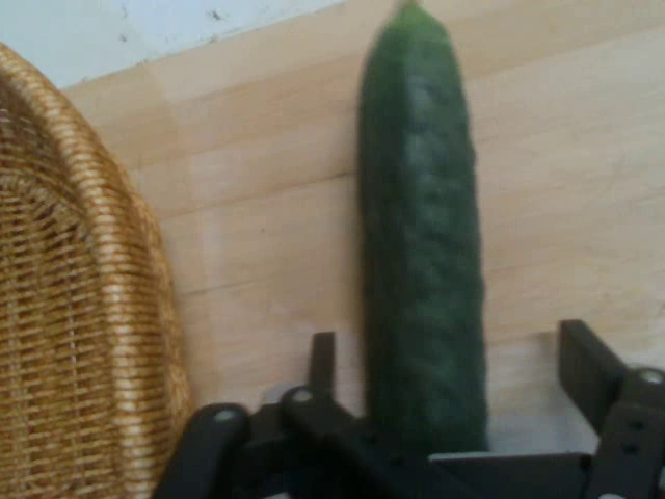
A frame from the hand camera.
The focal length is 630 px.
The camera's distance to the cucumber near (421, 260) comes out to 18.6cm.
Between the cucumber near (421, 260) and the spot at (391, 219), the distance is 1.6cm.
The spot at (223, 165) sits 25.0cm from the camera.
